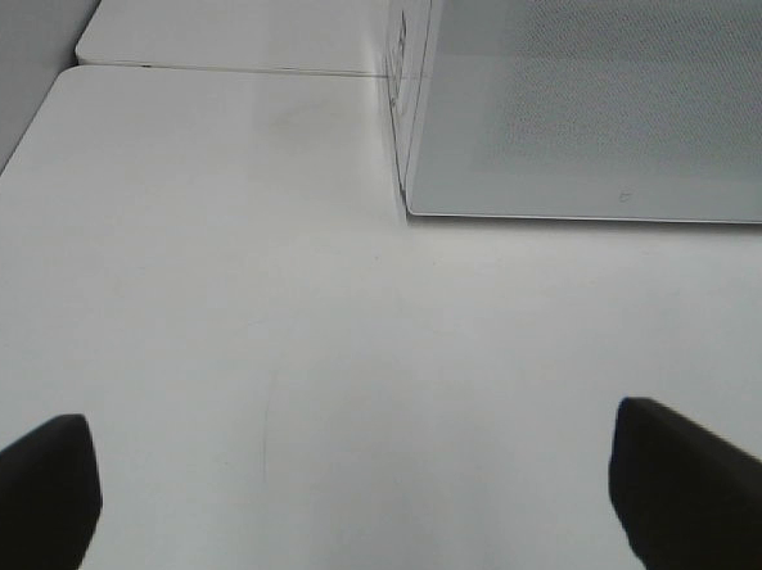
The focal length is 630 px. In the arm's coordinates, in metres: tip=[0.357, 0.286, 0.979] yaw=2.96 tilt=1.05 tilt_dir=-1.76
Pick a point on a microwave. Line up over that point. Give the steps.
Microwave: pixel (612, 109)
Where the gripper would land: below the picture
Error right in the picture ~ 0.196 m
Error up in the picture ~ 0.329 m
Picture right, in the arm's axes = (cos(yaw), sin(yaw)) = (cos(2.96), sin(2.96)) = (-0.984, 0.181)
Picture up, in the arm's axes = (-sin(yaw), cos(yaw)) = (-0.181, -0.984)
Move = error right * picture right + error up * picture up = 0.196 * (-0.984, 0.181) + 0.329 * (-0.181, -0.984) = (-0.252, -0.288) m
Goal = tip + move = (0.357, 0.286) + (-0.252, -0.288) = (0.105, -0.002) m
Length of the move = sqrt((-0.252)**2 + (-0.288)**2) = 0.383 m
Lined up before moving (within 0.02 m)? 0.383 >= 0.02, so no
